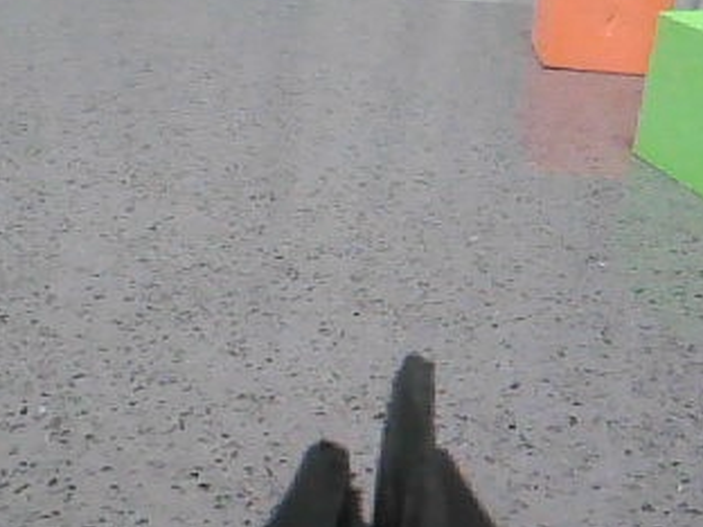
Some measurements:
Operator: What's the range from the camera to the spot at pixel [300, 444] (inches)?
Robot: Depth: 10 inches.
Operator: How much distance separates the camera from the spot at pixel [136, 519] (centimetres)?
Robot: Its depth is about 24 centimetres.
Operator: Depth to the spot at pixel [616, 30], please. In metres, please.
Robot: I'd estimate 0.58 metres.
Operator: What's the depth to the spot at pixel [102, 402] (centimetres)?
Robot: Around 28 centimetres.
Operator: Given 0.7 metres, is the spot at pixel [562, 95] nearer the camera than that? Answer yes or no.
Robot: Yes.
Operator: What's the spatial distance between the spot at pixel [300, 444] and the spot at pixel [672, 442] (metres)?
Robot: approx 0.09 metres
